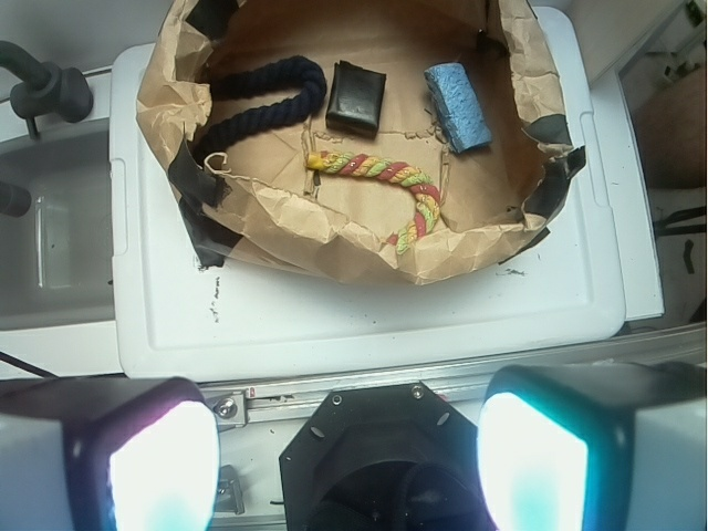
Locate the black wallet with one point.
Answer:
(355, 96)

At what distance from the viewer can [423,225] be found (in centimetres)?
29.2

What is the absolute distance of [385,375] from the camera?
302 mm

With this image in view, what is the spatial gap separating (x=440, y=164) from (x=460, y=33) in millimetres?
122

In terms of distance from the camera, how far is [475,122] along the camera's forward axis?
0.939 feet

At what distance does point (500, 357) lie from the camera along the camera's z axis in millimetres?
303

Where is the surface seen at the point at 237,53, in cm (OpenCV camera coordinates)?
(-8.8, -19.4, 31.6)

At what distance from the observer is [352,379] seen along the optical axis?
303 millimetres

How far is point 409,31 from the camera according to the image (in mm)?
310

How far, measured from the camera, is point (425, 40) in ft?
1.02

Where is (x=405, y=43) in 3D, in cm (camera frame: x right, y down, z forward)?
(6.1, -20.0, 31.3)

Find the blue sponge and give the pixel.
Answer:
(457, 105)

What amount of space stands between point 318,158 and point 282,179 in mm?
34

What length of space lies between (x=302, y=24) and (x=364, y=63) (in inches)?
2.54

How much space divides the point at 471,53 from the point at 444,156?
9.9 centimetres

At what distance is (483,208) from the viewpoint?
292 mm
